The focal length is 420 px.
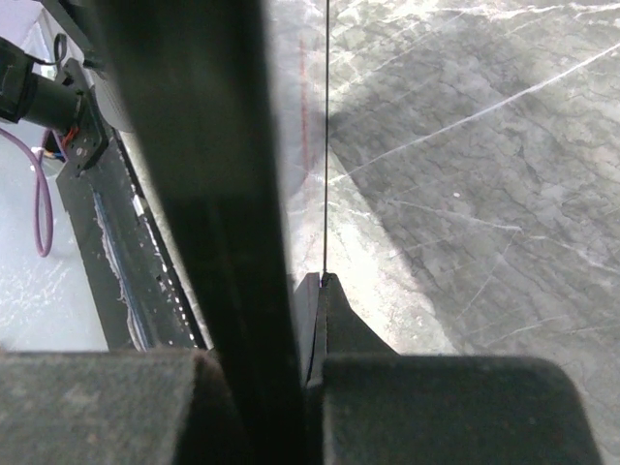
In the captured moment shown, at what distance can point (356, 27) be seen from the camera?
0.351m

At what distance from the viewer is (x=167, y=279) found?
1.427 ft

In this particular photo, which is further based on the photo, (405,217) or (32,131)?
(32,131)

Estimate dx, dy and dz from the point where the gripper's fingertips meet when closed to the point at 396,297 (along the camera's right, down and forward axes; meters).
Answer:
(0.058, 0.028, 0.142)

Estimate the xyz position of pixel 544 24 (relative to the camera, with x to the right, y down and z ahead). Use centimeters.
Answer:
(15.3, -13.5, 26.3)

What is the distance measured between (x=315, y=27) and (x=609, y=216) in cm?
28.0

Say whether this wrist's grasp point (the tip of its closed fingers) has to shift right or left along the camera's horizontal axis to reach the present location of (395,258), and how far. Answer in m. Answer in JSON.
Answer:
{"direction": "right", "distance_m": 0.059}

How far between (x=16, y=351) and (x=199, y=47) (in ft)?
2.317

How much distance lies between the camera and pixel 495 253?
258mm

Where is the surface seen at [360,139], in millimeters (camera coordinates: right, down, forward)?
(40, -74, 329)

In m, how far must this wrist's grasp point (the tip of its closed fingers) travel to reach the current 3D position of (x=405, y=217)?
0.164

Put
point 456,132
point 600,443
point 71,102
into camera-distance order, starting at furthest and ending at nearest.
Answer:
point 71,102, point 456,132, point 600,443

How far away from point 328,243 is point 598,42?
0.723ft

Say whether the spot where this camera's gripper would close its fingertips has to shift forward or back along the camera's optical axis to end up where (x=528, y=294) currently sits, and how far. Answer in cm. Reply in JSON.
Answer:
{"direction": "forward", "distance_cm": 9.4}

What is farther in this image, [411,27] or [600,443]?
[411,27]

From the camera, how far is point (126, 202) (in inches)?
19.71

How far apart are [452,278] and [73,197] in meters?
0.513

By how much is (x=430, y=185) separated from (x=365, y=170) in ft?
0.179

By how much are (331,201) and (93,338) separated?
0.337 m

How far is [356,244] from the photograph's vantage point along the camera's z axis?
12.43 inches

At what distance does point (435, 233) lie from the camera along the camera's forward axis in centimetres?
28.2

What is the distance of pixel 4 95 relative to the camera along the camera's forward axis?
0.498 meters

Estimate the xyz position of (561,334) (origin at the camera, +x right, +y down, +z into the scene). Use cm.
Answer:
(14.3, 5.8, 23.0)

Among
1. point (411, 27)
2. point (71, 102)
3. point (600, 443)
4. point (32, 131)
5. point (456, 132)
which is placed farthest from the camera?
point (32, 131)

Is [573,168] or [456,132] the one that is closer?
[573,168]

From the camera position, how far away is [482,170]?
27.1cm

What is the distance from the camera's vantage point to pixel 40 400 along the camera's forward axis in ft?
0.111
